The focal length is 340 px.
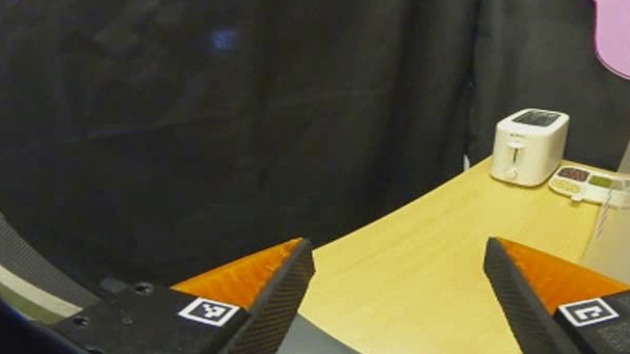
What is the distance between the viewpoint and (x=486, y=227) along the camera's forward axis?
48.3 cm

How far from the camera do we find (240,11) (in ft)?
1.609

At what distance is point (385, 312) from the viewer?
1.184 ft

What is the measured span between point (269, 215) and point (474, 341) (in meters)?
0.485

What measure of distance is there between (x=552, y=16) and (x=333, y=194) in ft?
2.311

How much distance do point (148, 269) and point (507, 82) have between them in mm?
983

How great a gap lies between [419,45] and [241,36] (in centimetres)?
41.1

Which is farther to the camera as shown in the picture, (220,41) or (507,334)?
(220,41)

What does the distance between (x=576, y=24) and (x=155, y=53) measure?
2.841 feet

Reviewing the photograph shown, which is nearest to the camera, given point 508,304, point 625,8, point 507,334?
point 508,304

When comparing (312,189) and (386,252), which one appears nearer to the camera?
(386,252)

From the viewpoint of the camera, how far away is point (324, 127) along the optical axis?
0.659 m

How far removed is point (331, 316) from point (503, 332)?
0.198m

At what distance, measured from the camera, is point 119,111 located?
483 millimetres

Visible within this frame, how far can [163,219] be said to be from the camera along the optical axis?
0.598 m

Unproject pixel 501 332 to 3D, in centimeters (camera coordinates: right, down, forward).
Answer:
(19.0, 21.5, 29.9)

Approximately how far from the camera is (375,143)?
72.5cm

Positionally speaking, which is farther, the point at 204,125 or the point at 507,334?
the point at 204,125

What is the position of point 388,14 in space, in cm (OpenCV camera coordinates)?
(13.7, -37.8, 59.2)

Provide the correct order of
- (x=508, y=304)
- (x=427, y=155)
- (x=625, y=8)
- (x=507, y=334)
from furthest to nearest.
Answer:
(x=427, y=155) → (x=625, y=8) → (x=507, y=334) → (x=508, y=304)

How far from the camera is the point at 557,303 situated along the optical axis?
78 millimetres

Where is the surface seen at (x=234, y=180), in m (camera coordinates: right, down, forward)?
(-0.155, 0.011, 0.628)

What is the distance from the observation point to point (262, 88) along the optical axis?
573 mm
